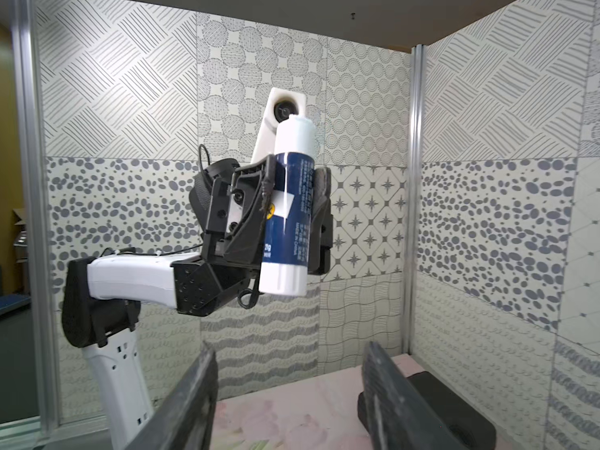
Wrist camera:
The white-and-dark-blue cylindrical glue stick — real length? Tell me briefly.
close to 92 mm

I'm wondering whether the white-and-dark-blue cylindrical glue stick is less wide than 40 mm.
yes

